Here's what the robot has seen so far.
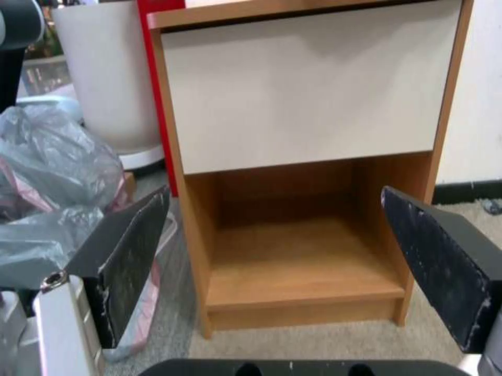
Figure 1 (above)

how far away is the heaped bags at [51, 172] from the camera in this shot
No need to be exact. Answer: 61 centimeters
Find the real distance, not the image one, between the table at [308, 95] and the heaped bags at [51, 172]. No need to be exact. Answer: 62 centimeters
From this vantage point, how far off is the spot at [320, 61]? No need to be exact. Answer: 31 centimeters
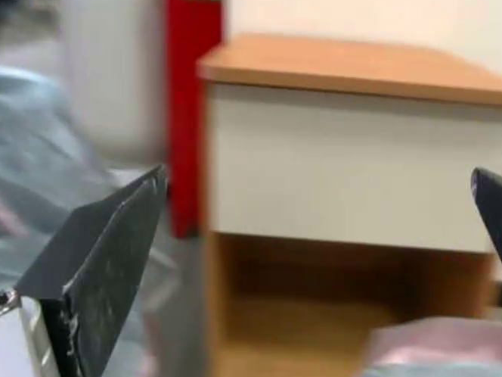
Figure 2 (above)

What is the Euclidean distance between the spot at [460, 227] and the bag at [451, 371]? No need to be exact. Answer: 21 centimeters
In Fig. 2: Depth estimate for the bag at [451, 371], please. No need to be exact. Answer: 27 centimeters
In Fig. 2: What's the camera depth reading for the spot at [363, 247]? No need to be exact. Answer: 80 centimeters
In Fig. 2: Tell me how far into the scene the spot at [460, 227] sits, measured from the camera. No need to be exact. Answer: 44 centimeters
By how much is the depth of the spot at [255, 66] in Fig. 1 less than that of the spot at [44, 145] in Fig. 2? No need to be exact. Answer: 49 centimeters
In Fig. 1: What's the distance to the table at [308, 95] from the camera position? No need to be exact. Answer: 33 centimeters
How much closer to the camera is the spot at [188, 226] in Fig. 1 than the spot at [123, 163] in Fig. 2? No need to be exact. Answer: 67 centimeters
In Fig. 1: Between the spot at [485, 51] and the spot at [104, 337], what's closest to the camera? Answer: The spot at [104, 337]
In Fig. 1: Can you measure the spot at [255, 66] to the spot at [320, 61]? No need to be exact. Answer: 8 centimeters
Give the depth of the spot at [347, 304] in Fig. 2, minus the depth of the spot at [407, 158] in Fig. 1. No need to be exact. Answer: 30 centimeters
